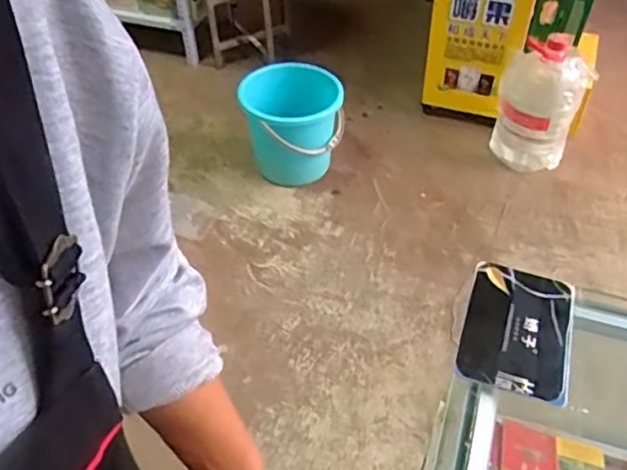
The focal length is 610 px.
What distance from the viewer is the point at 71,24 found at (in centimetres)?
25.3

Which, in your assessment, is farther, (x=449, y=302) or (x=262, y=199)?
(x=262, y=199)

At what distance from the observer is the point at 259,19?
88.18 inches

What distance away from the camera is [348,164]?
204.5cm

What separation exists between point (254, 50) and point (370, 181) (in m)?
0.738

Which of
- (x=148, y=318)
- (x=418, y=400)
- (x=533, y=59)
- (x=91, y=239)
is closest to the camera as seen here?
(x=91, y=239)

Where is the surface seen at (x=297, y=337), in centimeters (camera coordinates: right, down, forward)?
(-4.2, 26.8, 160.6)

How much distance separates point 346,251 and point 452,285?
1.066 ft

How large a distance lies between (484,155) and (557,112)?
29.6 cm

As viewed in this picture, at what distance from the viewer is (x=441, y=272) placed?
1.758m

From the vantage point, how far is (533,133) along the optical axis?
1985 mm

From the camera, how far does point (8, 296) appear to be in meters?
0.231

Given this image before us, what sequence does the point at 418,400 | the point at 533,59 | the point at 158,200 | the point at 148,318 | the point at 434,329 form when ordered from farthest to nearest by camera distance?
the point at 533,59
the point at 434,329
the point at 418,400
the point at 148,318
the point at 158,200

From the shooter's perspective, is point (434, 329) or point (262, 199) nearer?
point (434, 329)

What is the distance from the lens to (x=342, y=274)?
5.703 ft

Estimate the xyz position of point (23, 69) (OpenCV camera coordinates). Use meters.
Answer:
(-0.105, -0.060, 0.227)

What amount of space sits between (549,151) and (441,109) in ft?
1.347

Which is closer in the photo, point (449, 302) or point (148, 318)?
point (148, 318)

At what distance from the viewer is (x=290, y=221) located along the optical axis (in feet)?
6.174

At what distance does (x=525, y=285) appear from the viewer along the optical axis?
2.008 feet

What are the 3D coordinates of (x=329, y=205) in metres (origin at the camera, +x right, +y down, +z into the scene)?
(0.052, -0.091, 1.909)

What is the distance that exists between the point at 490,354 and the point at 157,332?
0.307 metres

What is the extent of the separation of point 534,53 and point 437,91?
393 millimetres
